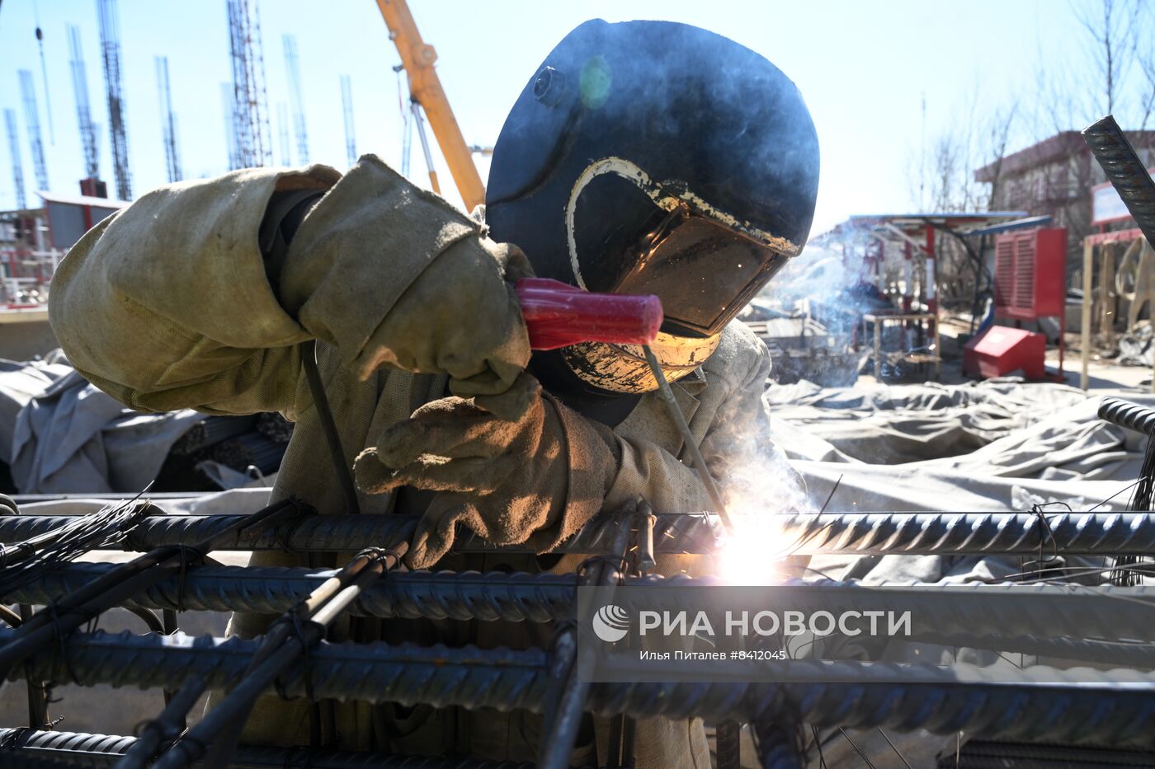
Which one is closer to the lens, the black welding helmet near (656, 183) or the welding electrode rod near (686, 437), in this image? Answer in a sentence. Looking at the black welding helmet near (656, 183) and the welding electrode rod near (686, 437), what sits nearer the lens is the welding electrode rod.
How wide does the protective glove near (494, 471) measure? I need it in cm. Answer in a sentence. The estimated width of the protective glove near (494, 471) is 11.4 cm.
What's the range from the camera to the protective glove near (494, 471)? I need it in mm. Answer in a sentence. Relative to the camera, the protective glove near (494, 471) sits at a depth of 736 mm.
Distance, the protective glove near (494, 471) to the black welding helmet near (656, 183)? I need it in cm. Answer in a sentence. Taking depth into account, the protective glove near (494, 471) and the black welding helmet near (656, 183) are 30.5 cm apart.
